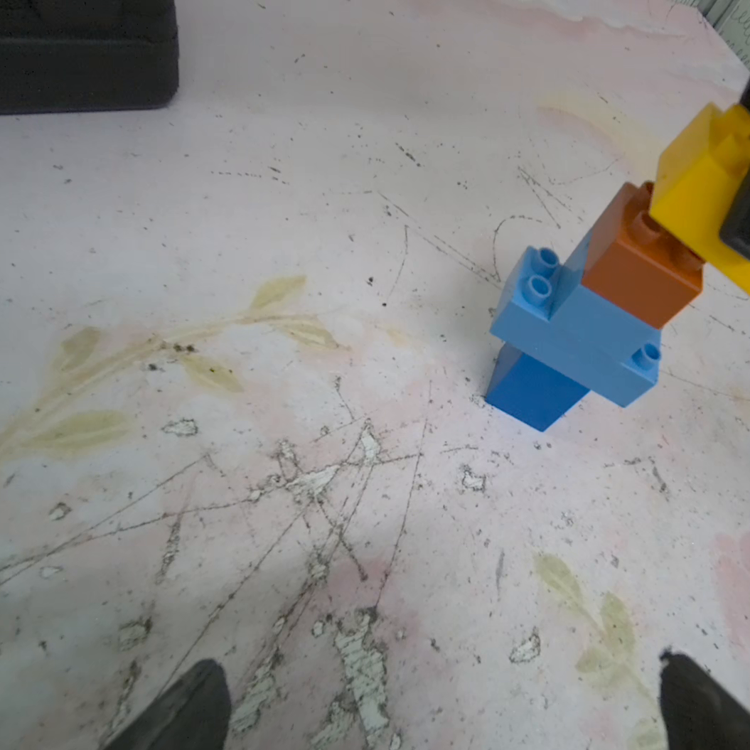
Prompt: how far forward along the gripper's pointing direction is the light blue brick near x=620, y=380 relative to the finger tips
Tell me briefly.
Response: Roughly 4.0 inches ahead of the tips.

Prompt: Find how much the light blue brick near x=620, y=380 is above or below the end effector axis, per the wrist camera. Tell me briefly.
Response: Roughly 0.7 inches up.

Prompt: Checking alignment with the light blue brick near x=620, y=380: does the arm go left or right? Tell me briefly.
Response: Looks like right.

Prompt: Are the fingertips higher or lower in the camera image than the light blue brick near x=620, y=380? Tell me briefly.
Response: In the camera image, the fingertips appear lower than the light blue brick near x=620, y=380.

